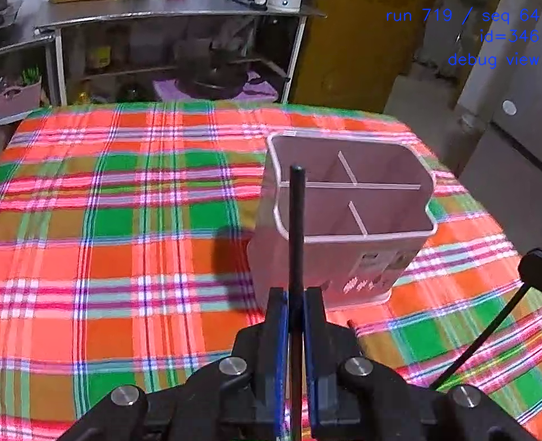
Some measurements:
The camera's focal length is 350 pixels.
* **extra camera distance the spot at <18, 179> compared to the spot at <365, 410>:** 0.30m
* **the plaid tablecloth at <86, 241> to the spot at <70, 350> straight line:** 0.12m
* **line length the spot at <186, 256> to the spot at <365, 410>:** 0.30m
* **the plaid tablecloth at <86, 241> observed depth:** 0.33m
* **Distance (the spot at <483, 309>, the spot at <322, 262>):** 0.24m
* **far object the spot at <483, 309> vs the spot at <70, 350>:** the spot at <483, 309>
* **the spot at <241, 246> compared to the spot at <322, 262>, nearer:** the spot at <322, 262>
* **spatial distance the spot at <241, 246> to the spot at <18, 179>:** 0.31m
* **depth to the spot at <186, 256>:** 0.35m
